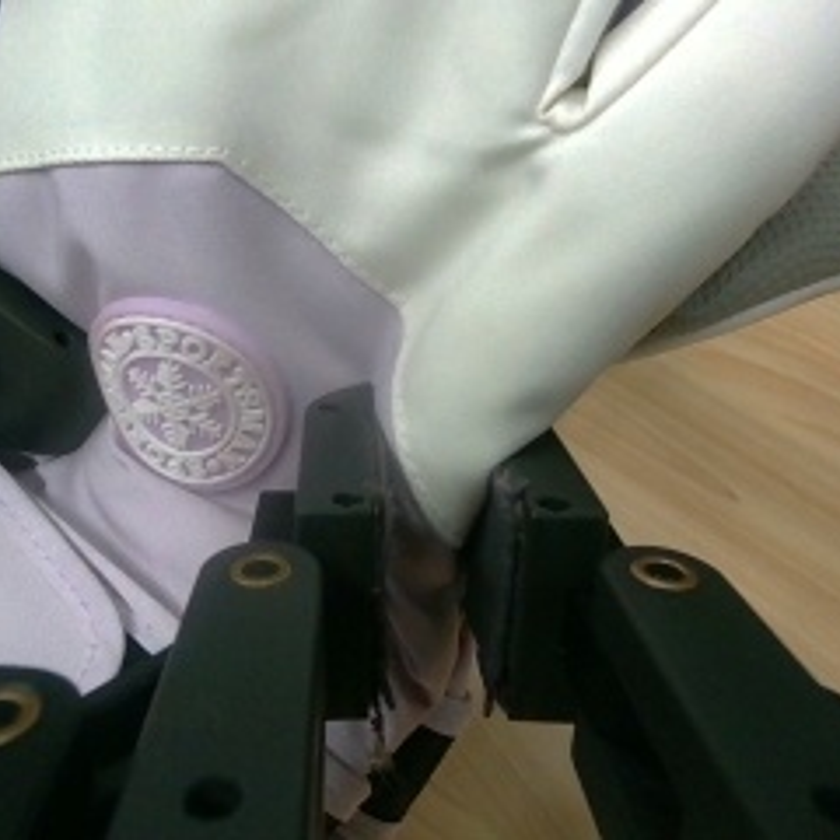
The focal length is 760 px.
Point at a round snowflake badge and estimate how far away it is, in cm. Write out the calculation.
Location: (187, 390)
Opposite edges: (100, 324), (269, 465)
Size in pixels = √((269 − 100)² + (465 − 324)²) = 220 px
Real size ≈ 2.8 cm
Depth = focal length × real size ÷ size in pixels = 760 × 2.8 ÷ 220 = 9.7 cm
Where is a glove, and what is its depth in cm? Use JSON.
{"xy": [372, 194], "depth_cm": 8.7}
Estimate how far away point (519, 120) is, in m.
0.08
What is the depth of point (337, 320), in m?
0.09
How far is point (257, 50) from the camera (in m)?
0.08
